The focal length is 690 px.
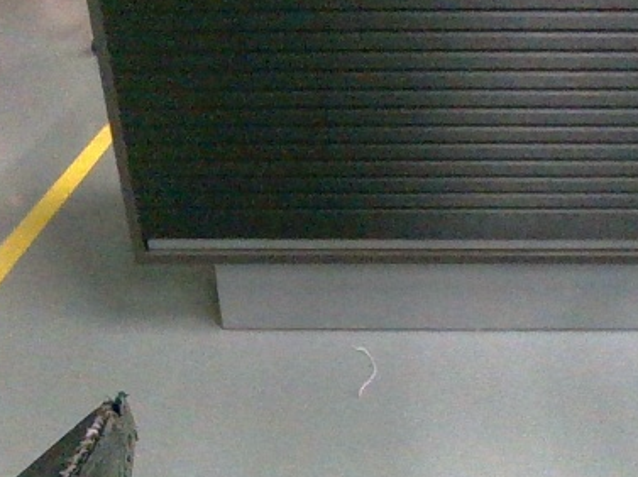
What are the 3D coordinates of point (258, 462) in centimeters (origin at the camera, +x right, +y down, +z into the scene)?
(-7.2, 26.7, 79.5)

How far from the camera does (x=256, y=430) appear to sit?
2.758 feet

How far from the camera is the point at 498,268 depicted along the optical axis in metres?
0.943

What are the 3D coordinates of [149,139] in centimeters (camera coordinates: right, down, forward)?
(-20.5, -12.1, 83.2)

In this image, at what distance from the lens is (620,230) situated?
85.8 cm

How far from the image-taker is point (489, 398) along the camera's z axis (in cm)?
87.8

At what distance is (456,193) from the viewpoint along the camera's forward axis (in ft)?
2.770

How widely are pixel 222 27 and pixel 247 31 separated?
0.028m

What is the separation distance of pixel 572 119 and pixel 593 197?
10.9cm

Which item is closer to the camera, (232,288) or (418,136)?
(418,136)

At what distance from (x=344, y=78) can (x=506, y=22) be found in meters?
0.191

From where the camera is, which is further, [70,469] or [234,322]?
[234,322]

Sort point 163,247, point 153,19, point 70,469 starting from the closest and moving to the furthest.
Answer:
point 70,469, point 153,19, point 163,247

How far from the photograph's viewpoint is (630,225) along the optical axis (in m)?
0.853

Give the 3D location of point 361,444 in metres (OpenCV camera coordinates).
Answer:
(0.052, 0.252, 0.816)

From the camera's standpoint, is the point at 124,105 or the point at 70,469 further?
the point at 124,105

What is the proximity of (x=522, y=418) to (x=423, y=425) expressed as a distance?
12.7cm

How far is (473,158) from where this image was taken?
82.1cm

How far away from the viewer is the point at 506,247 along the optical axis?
87.4cm

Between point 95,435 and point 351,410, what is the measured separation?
0.805 m

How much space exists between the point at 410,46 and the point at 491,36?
91mm

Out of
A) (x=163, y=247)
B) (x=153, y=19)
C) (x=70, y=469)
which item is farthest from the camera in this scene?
(x=163, y=247)

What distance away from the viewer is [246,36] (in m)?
0.765
